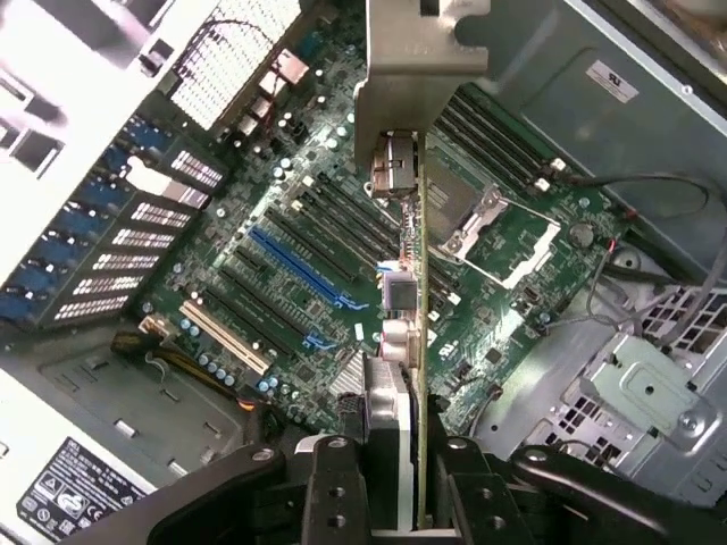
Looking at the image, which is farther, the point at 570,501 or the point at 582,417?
the point at 582,417

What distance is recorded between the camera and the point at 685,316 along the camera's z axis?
11.61 inches

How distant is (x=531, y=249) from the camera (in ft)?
1.217

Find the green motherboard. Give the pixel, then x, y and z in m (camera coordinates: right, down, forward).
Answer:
(283, 192), at (-0.065, -0.070, 0.368)

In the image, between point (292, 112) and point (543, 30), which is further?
point (292, 112)

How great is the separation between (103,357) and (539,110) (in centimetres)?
35.9

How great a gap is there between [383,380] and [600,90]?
0.245 m

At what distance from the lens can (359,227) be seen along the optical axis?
36.6cm

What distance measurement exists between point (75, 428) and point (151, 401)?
0.218 ft

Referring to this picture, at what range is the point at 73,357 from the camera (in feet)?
0.907

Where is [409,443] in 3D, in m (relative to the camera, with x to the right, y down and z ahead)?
(0.012, 0.042, 0.114)

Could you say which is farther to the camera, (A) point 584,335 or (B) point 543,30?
(A) point 584,335

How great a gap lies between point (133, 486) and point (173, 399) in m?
0.091

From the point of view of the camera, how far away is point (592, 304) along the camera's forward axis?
15.15 inches

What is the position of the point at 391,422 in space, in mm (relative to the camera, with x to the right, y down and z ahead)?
(8, 38, 116)

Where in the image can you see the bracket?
(416, 69)

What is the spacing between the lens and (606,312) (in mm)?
388

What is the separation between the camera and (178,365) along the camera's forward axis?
0.356m

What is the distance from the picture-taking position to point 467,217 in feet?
1.202

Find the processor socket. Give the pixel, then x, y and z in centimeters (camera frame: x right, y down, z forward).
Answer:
(454,207), at (7.6, -5.8, 36.7)
